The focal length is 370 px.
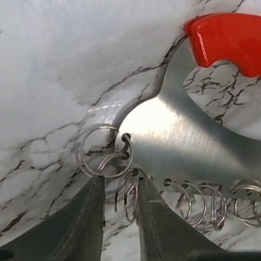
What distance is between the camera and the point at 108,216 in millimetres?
174

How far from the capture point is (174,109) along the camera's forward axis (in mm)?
167

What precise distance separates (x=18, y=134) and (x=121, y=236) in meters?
0.072

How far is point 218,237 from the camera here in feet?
0.662

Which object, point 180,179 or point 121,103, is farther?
point 180,179

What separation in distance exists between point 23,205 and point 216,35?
0.357 feet

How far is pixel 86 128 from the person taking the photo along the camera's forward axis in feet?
0.518

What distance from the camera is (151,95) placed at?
0.164 m

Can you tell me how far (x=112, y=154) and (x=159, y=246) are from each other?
0.087m

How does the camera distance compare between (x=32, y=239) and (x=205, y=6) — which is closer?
(x=32, y=239)

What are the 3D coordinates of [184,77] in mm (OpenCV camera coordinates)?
(24, -23, 164)

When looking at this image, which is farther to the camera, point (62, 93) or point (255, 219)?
point (255, 219)

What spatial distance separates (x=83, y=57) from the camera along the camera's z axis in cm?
14.9

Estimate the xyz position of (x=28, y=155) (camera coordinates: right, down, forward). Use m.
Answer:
(-0.042, 0.010, 0.153)

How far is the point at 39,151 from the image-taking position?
0.505 feet

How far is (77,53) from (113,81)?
0.019m

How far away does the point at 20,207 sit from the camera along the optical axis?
0.158 metres
